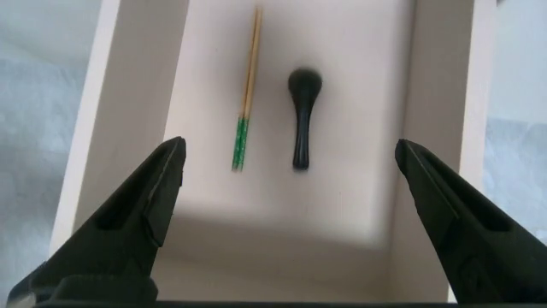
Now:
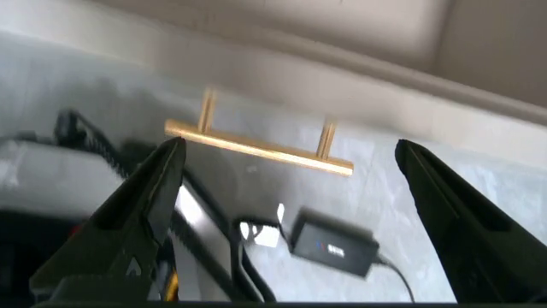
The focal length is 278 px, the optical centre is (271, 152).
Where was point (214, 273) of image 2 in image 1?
out of view
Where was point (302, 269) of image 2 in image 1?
out of view
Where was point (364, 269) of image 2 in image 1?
out of view
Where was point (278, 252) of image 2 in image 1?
out of view
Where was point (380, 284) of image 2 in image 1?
out of view
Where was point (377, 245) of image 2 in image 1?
out of view
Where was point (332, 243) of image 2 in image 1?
out of view
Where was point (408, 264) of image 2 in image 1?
out of view
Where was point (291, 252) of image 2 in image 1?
out of view
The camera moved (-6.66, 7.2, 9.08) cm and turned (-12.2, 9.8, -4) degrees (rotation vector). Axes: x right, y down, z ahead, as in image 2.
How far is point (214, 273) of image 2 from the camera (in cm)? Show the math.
Same point in image 1: out of view, so can't triangulate
Depth ≈ 42.0 cm
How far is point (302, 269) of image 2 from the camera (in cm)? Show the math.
Same point in image 1: out of view, so can't triangulate
Depth ≈ 70.2 cm
